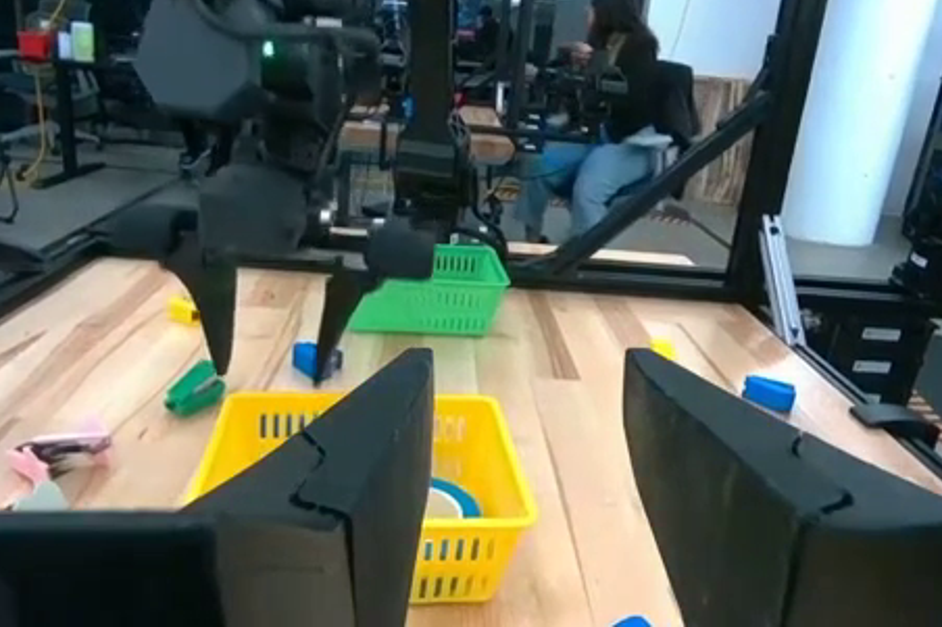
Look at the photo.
how much do i slide the jaws over and up or down so they're lined up on the yellow basket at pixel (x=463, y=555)
Answer: Move 1.4 cm left and 17.2 cm down to align with the yellow basket.
How far does the arm still need to advance before the fingertips are even with the yellow basket?
Answer: 14.1 cm ahead.
